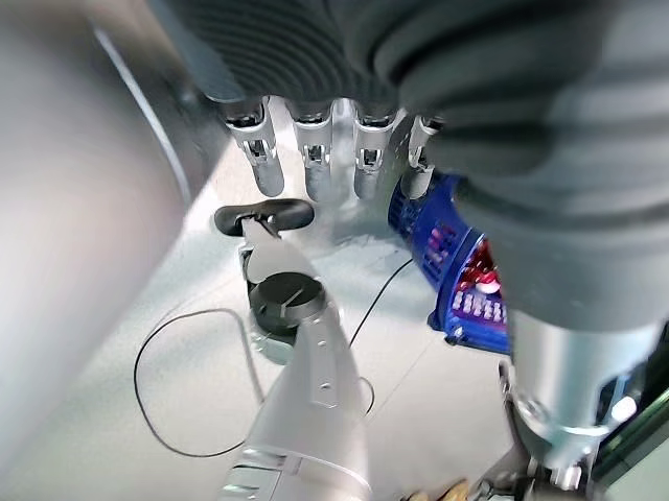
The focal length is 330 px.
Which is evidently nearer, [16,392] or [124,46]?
[16,392]

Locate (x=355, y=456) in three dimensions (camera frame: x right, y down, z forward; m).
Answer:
(0.012, 0.142, 0.253)

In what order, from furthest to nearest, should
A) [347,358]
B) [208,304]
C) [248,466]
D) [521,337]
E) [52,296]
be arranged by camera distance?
[208,304] → [347,358] → [248,466] → [52,296] → [521,337]

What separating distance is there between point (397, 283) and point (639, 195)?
2.800ft

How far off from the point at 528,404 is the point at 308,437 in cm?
21.3

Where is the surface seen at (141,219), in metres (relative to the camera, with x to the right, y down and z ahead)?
(-0.075, -0.020, 0.124)

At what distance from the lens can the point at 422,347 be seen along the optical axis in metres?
1.07

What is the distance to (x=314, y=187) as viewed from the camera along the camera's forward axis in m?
0.17

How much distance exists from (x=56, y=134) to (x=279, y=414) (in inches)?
9.66

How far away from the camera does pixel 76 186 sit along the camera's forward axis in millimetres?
100

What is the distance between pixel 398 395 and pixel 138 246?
1.19 metres

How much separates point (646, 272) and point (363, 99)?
70 mm

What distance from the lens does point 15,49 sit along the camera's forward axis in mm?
91

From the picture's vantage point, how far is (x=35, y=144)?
92 mm

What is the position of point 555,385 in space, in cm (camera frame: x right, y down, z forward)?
(4.9, 2.6, 7.5)

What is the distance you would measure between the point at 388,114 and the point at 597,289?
0.343 feet

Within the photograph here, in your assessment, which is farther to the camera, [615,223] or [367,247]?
[367,247]

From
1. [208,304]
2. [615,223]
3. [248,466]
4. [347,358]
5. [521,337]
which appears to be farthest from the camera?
[208,304]

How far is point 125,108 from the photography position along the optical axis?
0.12 meters

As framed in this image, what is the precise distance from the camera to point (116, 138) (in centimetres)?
11.1

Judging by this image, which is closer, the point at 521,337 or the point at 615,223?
the point at 615,223

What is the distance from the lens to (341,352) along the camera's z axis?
0.34m

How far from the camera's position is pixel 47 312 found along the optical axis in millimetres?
97
